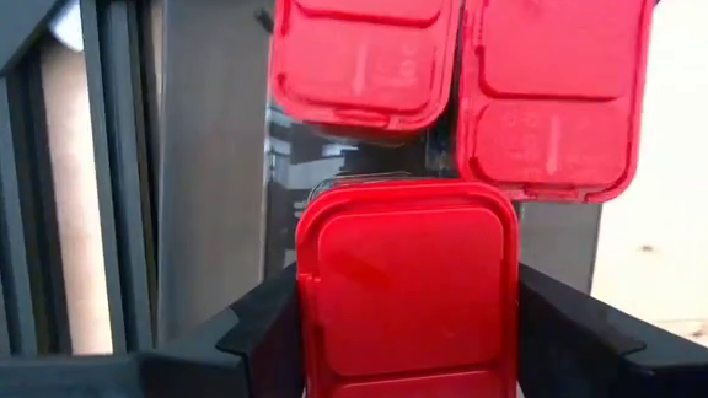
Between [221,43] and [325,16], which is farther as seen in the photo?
[221,43]

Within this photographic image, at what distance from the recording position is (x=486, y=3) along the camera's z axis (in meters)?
0.09

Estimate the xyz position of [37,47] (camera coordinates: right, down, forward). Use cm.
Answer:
(-14.6, -7.0, 18.8)

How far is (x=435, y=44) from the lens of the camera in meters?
0.10

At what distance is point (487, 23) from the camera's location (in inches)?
3.71

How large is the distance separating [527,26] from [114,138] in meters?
0.17

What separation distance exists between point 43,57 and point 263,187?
0.12 meters

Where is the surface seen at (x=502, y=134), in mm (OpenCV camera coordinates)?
(36, -16, 96)

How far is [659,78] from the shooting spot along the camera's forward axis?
0.583ft

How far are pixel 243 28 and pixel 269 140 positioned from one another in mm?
52

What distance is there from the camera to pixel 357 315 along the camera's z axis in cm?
8.5

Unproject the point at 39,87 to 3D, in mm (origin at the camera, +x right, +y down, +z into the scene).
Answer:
(-147, -52, 190)

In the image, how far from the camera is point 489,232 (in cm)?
8.4

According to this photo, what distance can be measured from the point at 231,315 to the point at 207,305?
0.432 ft

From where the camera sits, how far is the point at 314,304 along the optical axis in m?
0.09

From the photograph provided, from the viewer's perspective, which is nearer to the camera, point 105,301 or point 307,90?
point 307,90

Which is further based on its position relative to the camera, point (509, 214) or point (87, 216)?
point (87, 216)

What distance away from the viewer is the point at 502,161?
96mm

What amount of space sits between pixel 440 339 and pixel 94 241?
0.605ft

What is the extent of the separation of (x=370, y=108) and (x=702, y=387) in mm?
78

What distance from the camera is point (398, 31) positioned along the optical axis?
0.10 meters
